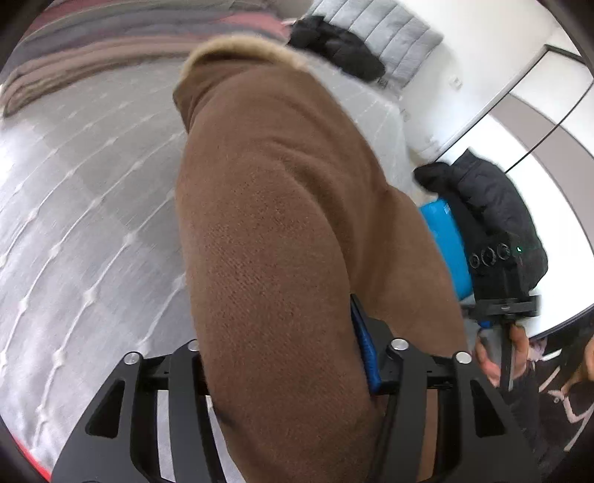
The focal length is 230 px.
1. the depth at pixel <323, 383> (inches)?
Approximately 2.5 inches.
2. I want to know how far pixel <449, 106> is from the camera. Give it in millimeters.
I'd say 1324 millimeters.
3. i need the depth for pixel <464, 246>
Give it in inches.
Its depth is about 16.5 inches.
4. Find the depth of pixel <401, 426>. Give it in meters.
The camera is 0.042 meters from pixel <401, 426>.
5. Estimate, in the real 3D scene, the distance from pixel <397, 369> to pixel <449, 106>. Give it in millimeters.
Best guess: 2143 millimeters.
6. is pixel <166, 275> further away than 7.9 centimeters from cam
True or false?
True.
